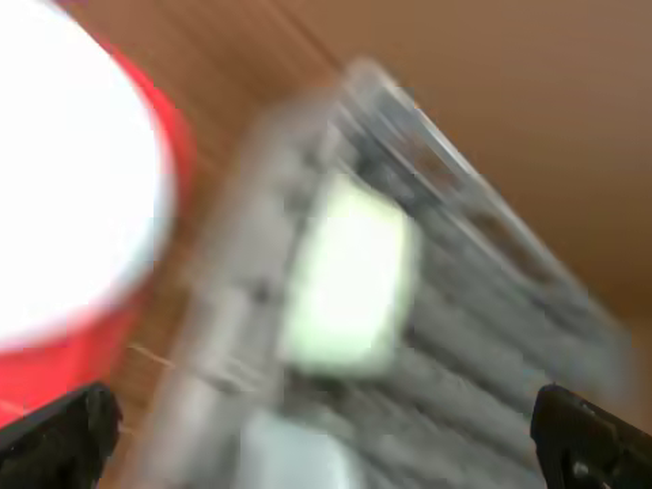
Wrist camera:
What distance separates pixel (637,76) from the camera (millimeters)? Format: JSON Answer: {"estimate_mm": 350}
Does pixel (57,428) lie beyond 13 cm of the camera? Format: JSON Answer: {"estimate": false}
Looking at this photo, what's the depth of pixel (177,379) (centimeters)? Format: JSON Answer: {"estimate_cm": 27.2}
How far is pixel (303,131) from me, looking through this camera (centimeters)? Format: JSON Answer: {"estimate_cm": 31.9}
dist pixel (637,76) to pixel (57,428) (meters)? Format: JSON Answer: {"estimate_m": 0.436}
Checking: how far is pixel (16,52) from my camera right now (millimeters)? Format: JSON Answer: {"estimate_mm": 241}
